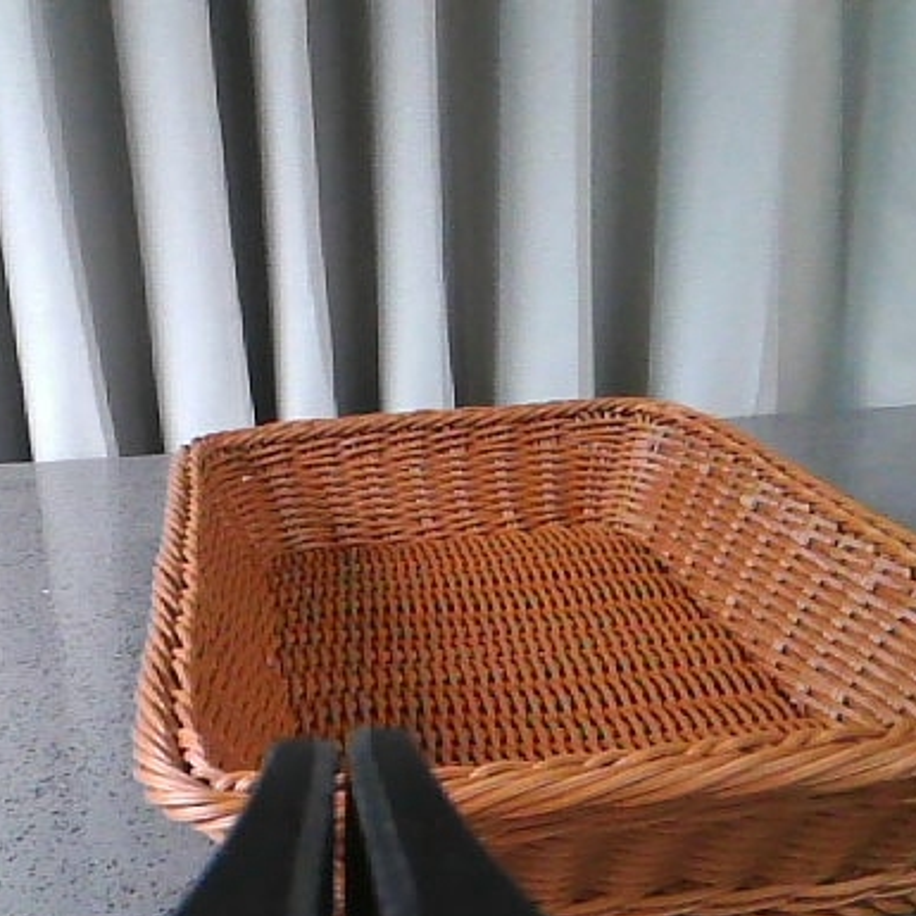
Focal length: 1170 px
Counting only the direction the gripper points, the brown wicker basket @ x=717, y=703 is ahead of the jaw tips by 23.7 cm.
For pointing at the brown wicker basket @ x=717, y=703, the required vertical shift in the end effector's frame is down.
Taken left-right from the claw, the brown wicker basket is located 12.0 cm right.
